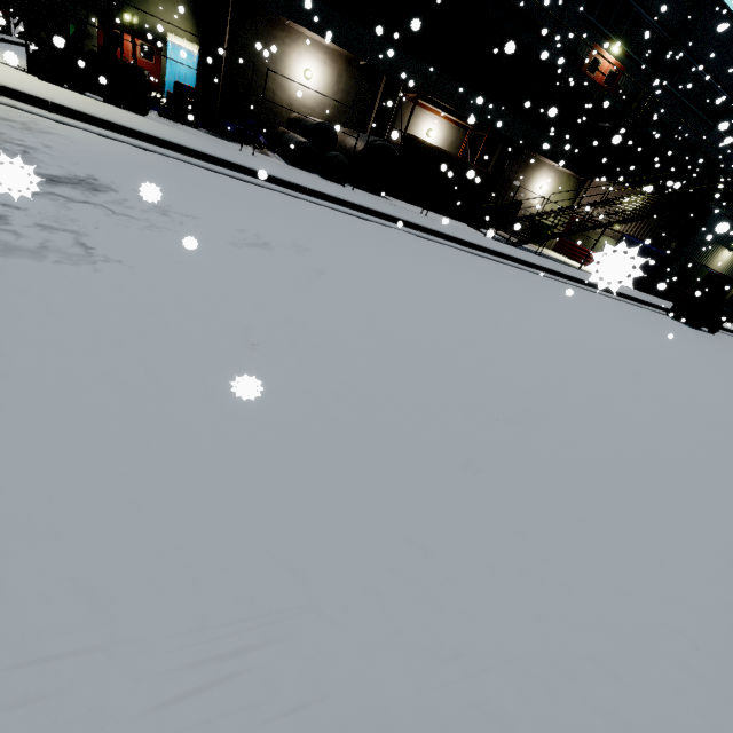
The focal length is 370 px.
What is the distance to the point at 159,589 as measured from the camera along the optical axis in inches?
49.4

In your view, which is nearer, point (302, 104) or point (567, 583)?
point (567, 583)

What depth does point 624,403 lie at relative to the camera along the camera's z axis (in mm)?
4480

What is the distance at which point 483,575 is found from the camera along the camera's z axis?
1.74m

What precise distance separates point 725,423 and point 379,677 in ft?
21.7

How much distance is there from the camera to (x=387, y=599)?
4.90ft

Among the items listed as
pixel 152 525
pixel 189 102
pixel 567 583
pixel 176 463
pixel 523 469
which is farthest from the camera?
pixel 189 102

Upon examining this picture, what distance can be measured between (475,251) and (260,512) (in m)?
11.4

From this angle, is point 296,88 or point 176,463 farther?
point 296,88

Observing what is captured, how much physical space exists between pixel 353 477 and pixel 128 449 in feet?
3.51

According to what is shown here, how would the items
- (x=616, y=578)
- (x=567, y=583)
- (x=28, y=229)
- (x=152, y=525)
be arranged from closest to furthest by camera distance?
(x=152, y=525) → (x=567, y=583) → (x=616, y=578) → (x=28, y=229)

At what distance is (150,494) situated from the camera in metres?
1.51

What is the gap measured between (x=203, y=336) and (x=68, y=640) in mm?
1852

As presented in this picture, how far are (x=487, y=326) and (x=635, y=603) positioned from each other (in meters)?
3.76

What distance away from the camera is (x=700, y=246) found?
67.2ft

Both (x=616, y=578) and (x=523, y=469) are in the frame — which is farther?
(x=523, y=469)

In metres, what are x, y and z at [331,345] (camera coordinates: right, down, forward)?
(-0.30, -0.18, 3.16)

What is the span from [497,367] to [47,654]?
12.9ft

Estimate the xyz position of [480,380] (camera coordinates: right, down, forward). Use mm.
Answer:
(1113, 140, 3580)

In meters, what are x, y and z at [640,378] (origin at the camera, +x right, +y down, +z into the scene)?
(4.35, 0.19, 5.81)

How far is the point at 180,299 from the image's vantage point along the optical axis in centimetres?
291

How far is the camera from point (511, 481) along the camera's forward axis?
2.42m

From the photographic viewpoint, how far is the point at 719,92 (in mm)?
24453
